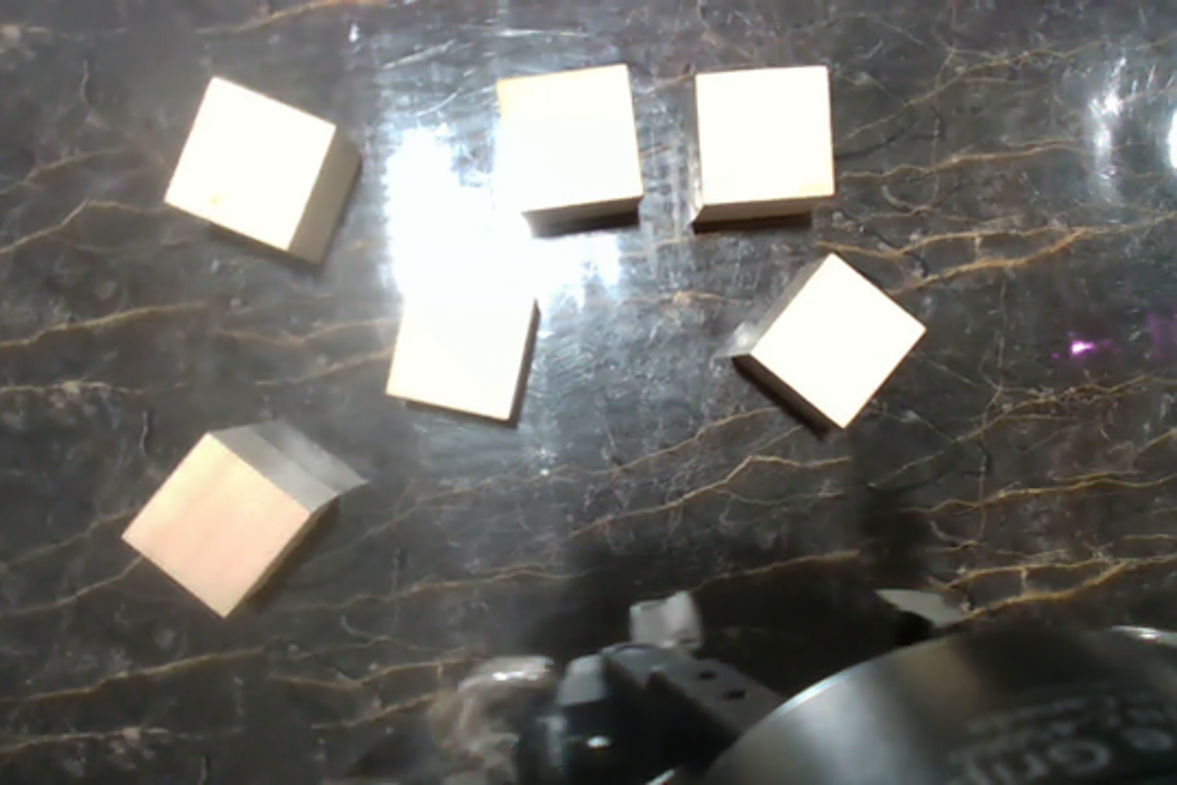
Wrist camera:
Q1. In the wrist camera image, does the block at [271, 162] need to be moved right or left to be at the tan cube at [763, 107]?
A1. Right

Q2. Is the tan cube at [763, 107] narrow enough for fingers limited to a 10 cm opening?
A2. Yes

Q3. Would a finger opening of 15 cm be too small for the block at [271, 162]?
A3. No

